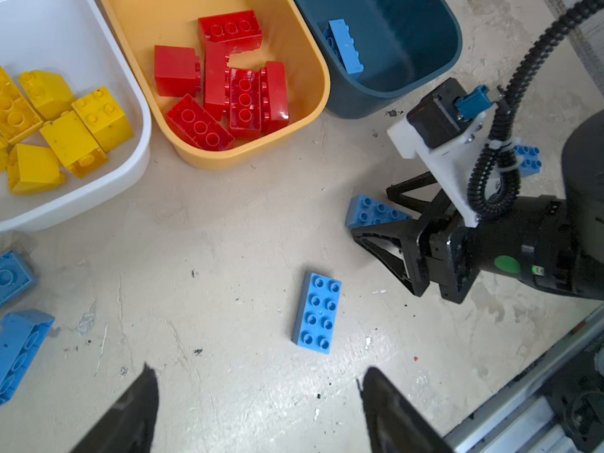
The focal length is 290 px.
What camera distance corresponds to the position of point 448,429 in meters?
0.320

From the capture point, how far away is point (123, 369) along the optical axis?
234 millimetres

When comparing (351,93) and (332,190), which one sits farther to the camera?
(332,190)

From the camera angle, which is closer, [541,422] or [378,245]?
[378,245]

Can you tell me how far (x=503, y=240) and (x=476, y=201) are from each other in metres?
0.038

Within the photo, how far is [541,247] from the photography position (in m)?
0.209

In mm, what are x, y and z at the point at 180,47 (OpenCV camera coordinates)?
(-118, -162, 262)

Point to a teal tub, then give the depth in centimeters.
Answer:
(400,8), 38.0 centimeters

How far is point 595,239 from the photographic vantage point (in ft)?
0.567

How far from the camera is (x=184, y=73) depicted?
261 mm

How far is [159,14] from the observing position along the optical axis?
28.4 cm

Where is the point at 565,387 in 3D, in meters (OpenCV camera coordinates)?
(0.282, 0.163, 0.363)

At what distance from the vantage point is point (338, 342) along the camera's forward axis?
298 millimetres

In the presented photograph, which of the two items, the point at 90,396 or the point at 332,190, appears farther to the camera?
the point at 332,190

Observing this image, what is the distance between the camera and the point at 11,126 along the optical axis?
0.212m

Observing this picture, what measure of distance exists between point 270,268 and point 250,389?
0.104 meters

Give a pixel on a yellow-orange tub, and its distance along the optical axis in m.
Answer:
[176, 3], 0.292 m

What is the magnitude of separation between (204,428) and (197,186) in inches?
8.03

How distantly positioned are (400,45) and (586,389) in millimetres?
423
